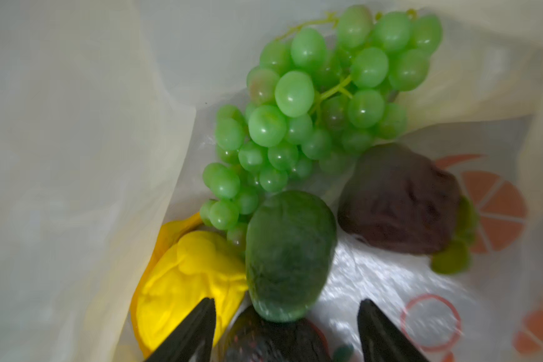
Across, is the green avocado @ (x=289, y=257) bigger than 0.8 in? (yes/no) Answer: yes
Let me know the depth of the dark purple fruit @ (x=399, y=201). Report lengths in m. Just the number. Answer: 0.092
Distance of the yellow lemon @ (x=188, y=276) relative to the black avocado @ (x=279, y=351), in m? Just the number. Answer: 0.066
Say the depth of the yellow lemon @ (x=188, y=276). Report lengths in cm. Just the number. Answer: 12.4
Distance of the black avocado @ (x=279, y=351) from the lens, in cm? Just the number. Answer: 11.9
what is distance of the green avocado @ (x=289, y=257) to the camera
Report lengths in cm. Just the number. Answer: 10.9
